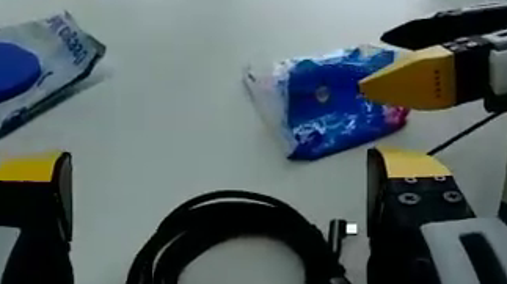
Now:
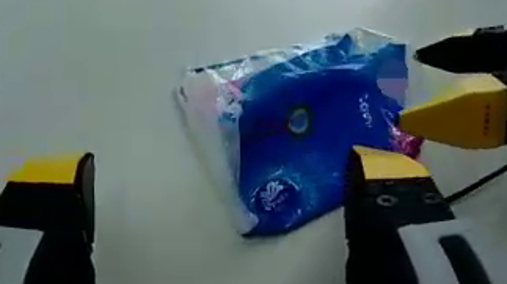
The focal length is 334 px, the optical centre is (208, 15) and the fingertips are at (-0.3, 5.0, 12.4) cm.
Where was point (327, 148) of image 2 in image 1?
[341, 112]
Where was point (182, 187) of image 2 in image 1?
[250, 132]
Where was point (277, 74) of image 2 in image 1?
[307, 65]
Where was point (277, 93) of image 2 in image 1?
[307, 76]
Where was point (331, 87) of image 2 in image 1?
[344, 75]
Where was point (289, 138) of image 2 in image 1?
[316, 104]
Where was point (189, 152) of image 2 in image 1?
[253, 113]
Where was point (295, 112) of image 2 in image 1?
[320, 88]
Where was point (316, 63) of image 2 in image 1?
[334, 61]
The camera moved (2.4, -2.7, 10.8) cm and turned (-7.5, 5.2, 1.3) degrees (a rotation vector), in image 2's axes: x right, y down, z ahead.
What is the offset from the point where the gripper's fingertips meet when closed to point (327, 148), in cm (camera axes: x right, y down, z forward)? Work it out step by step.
Match in image 1: (341, 112)
Lens distortion: significant, but it mostly cancels in the depth
Without the rotation = (341, 112) rotated by (7.5, -5.2, -1.3) degrees = (305, 61)
Disparity in y = 61 - 148 = -87 px
Pixels from centre = 61 - 15 = 46 px
Depth = (focal length × move down - pixels from centre × move ahead) / disparity = (334 × (-2.7) - 46 × 10.8) / (-87) = (-901.8 - 496.8) / (-87) = -1398.6 / (-87) = 16.1 cm
Right of the camera ≈ 6.4 cm
Down from the camera ≈ 7.1 cm
From the fingertips = (right, down, depth) - fingertips = (6.4, 7.1, 16.1) - (-0.3, 5.0, 12.4) = (6.7, 2.1, 3.7) cm
Is that point where the fingertips would close? no
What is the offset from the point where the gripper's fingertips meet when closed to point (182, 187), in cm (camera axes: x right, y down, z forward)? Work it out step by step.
Match in image 1: (250, 132)
Lens distortion: too large to triangulate
Estimated depth ≈ 14.4 cm
Right of the camera ≈ -1.2 cm
Down from the camera ≈ 8.2 cm
From the fingertips = (right, down, depth) - fingertips = (-1.2, 8.2, 14.4) - (-0.3, 5.0, 12.4) = (-0.9, 3.2, 2.0) cm
Is that point where the fingertips would close? no
